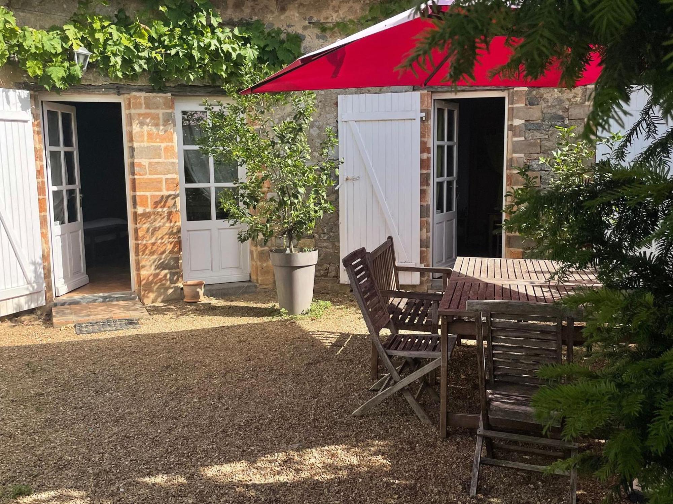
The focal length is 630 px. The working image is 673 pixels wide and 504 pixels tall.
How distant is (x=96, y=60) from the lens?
6.21m

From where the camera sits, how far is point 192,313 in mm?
6453

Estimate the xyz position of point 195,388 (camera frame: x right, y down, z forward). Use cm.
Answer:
(-97, 94, 431)

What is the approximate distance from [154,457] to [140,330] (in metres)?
2.74

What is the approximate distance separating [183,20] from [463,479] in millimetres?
5381

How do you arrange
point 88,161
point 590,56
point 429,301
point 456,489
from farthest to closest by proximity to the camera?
point 88,161 → point 429,301 → point 456,489 → point 590,56

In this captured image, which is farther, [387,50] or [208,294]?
[208,294]

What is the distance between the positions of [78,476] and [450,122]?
564cm

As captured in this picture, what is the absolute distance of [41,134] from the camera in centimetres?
636

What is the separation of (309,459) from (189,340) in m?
2.63

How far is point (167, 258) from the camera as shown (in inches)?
268

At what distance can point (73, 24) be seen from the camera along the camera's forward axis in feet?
20.0

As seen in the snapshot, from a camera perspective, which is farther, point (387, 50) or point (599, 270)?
point (387, 50)

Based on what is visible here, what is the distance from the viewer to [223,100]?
6.92 meters

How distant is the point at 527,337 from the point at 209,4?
17.4 feet

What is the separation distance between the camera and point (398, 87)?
6727 mm

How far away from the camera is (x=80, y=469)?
10.3 feet

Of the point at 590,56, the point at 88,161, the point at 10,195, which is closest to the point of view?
the point at 590,56

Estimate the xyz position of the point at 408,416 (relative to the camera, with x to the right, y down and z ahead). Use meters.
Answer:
(0.42, 0.96, 3.66)

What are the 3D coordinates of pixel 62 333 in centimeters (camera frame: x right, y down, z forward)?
(-252, 75, 578)

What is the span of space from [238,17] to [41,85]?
2.16m

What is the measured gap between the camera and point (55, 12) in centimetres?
617
